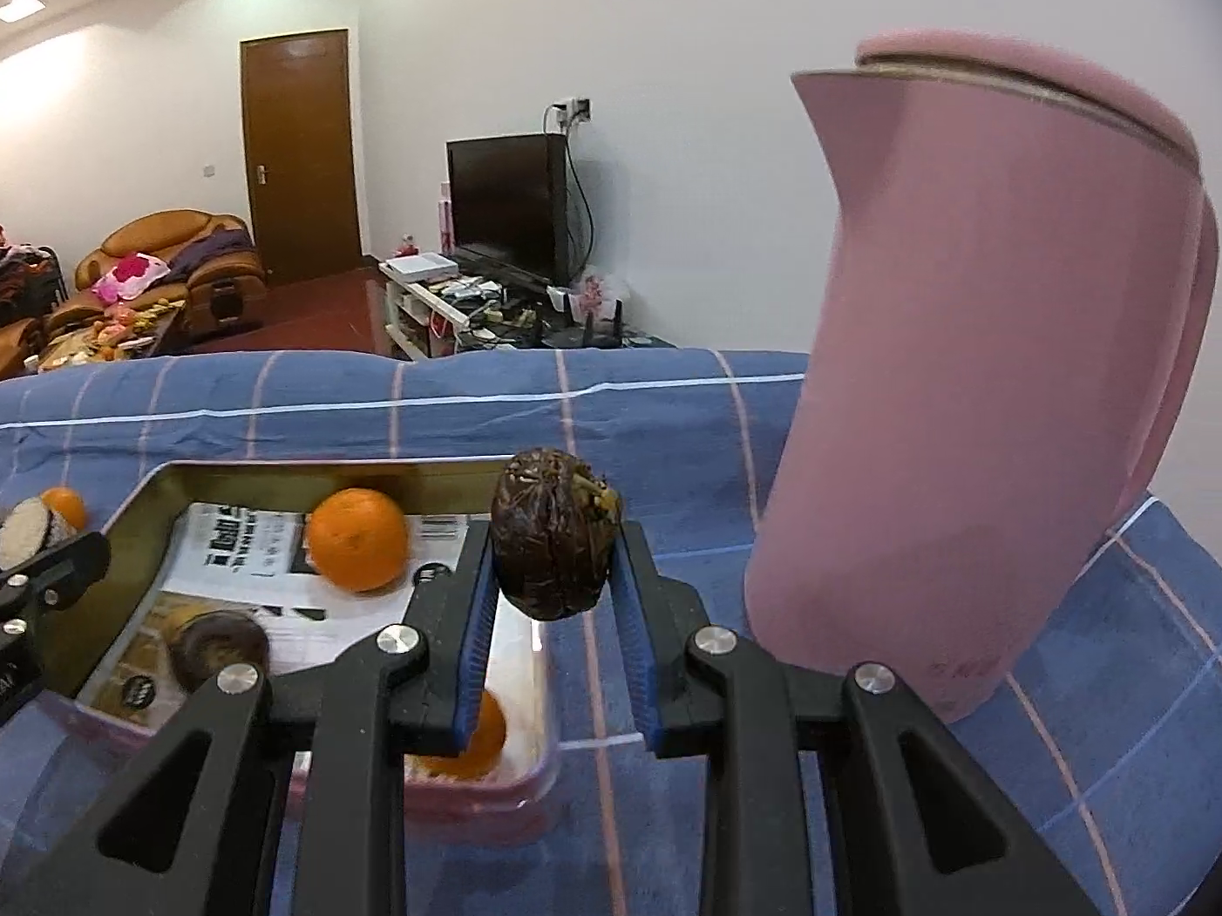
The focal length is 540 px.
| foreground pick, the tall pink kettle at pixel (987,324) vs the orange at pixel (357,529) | The tall pink kettle |
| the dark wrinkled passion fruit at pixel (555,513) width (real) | 2.6 cm |
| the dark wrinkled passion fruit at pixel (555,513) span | 3.7 cm |
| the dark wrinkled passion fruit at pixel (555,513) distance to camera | 10.8 cm |
